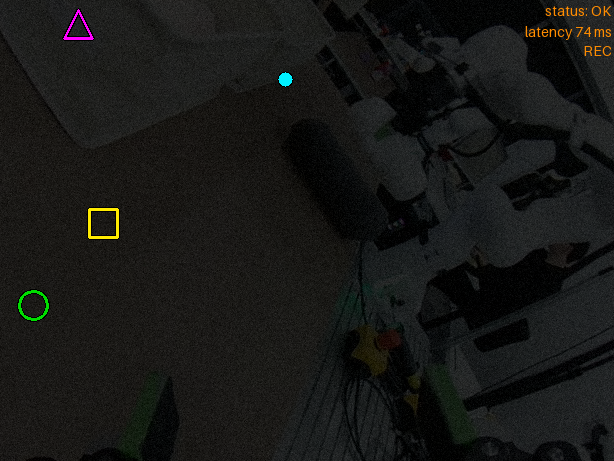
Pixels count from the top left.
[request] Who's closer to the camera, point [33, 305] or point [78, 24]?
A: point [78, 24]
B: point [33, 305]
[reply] B
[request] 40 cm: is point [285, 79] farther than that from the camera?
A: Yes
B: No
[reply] A
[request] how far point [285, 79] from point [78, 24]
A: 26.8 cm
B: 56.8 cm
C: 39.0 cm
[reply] B
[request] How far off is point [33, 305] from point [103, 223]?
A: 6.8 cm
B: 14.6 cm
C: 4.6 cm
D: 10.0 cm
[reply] D
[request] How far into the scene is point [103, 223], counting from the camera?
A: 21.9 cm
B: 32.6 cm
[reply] B
